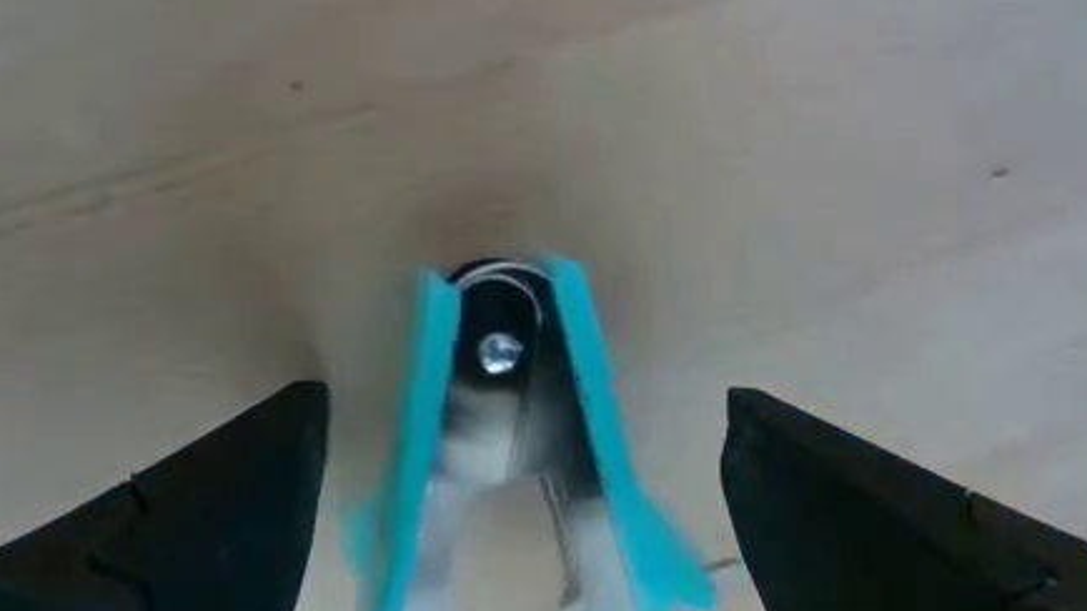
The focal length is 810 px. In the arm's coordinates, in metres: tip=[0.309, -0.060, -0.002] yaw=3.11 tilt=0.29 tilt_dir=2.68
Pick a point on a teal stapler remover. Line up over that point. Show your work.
Teal stapler remover: at (427, 426)
Going straight down, the gripper lands at: (518, 419)
Offset right in the image ≈ -0.014 m
Offset up in the image ≈ 0.008 m
Image right, in the arm's axes = (cos(yaw), sin(yaw)) = (cos(3.11), sin(3.11)) = (-1.000, 0.032)
Image up, in the arm's axes = (-sin(yaw), cos(yaw)) = (-0.032, -1.000)
Move = offset right * image right + offset up * image up = -0.014 * (-1.000, 0.032) + 0.008 * (-0.032, -1.000) = (0.014, -0.008) m
Target = tip + move = (0.309, -0.060) + (0.014, -0.008) = (0.323, -0.068) m
Distance to move = sqrt(0.014^2 + (-0.008)^2) = 0.016 m
Already lined up (within 0.02 m)? 0.016 < 0.02, so yes
